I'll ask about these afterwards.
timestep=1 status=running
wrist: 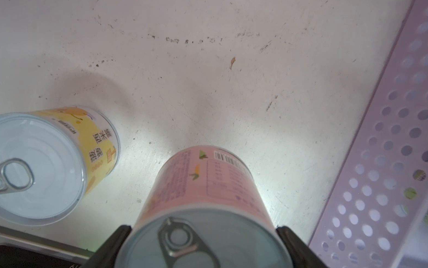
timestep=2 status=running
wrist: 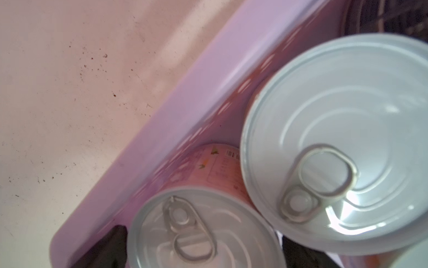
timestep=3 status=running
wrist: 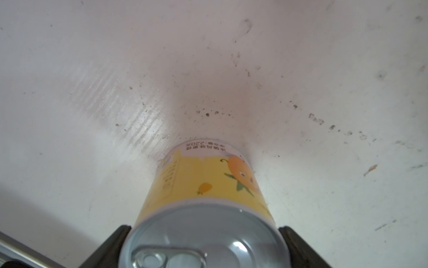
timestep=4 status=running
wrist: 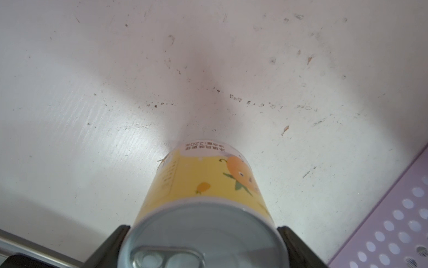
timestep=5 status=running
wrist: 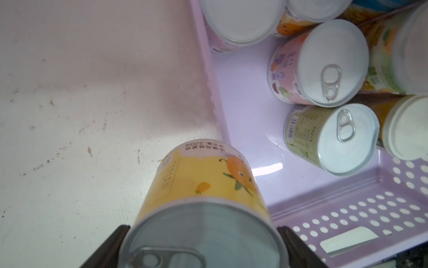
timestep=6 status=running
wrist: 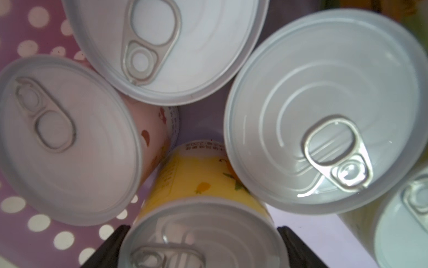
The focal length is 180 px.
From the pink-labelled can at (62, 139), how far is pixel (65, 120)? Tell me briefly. About 1.0 centimeters.
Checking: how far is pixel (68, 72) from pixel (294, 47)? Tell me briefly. My estimate is 9.1 centimeters.
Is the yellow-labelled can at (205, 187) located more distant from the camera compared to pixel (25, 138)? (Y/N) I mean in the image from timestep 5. N
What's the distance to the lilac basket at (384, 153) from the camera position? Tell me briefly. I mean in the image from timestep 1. Approximately 17.6 centimeters.
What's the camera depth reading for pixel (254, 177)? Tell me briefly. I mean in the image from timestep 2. About 7.9 centimeters from the camera.
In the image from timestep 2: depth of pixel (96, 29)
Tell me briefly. About 13.9 centimeters from the camera.
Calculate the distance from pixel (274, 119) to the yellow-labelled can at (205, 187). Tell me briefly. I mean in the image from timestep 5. It comes to 19.1 centimeters.
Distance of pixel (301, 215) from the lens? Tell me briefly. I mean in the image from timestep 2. It's 7.8 centimeters away.
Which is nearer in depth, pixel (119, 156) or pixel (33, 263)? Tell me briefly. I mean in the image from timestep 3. pixel (119, 156)
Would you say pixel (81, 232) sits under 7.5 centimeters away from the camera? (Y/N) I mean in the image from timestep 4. N
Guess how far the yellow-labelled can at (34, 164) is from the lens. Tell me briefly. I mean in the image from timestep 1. Estimated at 11.6 centimeters.
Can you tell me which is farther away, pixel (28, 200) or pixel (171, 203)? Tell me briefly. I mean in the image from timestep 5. I'd go with pixel (28, 200).
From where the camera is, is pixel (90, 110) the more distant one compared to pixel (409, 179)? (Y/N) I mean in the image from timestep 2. Y
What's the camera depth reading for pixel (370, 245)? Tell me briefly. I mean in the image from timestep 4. Somewhere near 21.7 centimeters.
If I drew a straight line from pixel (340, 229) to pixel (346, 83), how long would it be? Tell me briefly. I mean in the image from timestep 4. Best guess: 16.4 centimeters.
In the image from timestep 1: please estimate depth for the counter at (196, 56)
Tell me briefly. Roughly 17.4 centimeters.
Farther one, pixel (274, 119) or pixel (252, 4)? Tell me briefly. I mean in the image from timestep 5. Pixel (274, 119), I'd say.
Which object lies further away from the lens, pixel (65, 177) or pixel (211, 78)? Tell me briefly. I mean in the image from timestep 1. Looks like pixel (211, 78).
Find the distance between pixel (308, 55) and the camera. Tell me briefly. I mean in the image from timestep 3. About 11.4 centimeters.
